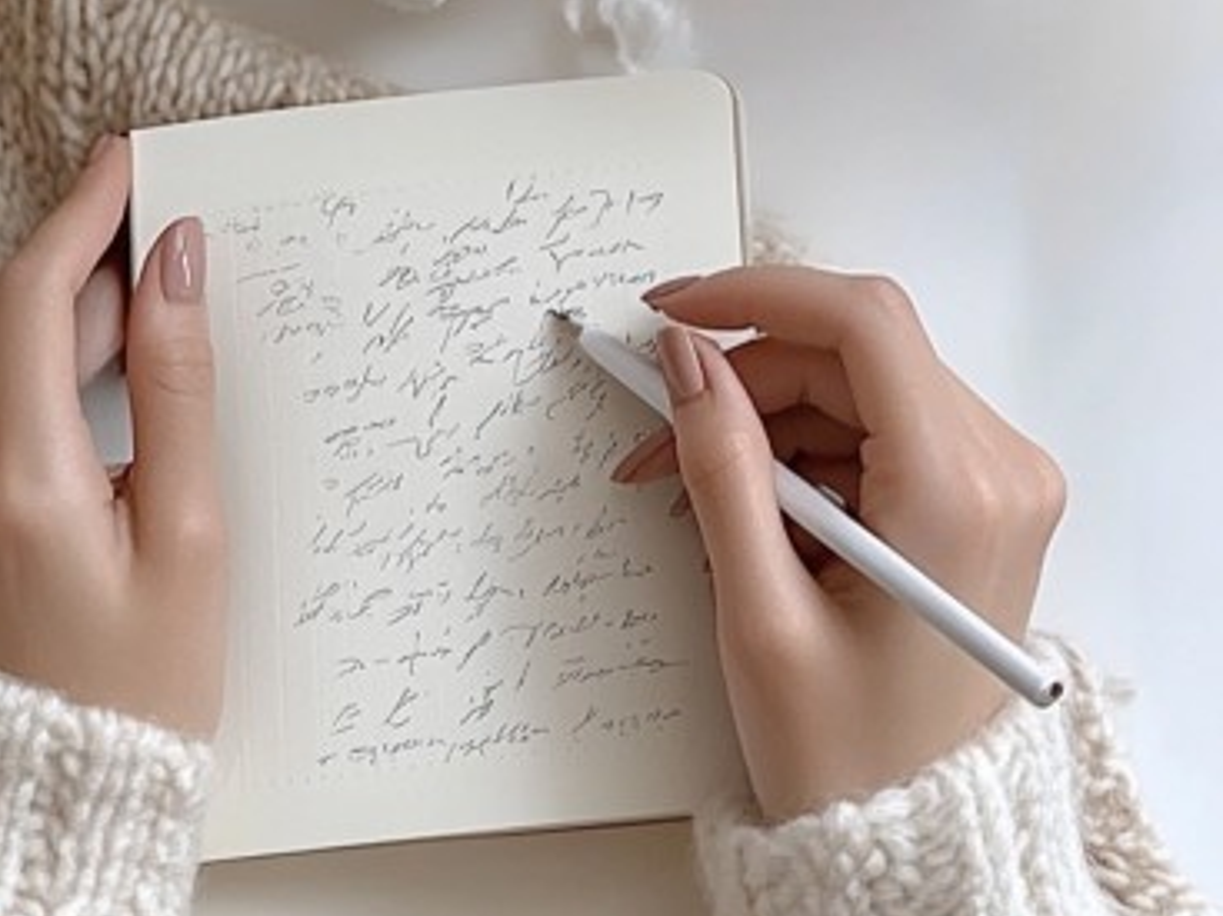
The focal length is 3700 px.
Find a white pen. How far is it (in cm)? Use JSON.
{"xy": [841, 534], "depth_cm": 74.8}
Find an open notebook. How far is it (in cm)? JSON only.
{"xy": [451, 604], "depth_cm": 79.8}
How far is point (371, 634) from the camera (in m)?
0.80
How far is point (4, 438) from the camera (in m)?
0.77
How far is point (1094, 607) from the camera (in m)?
0.82
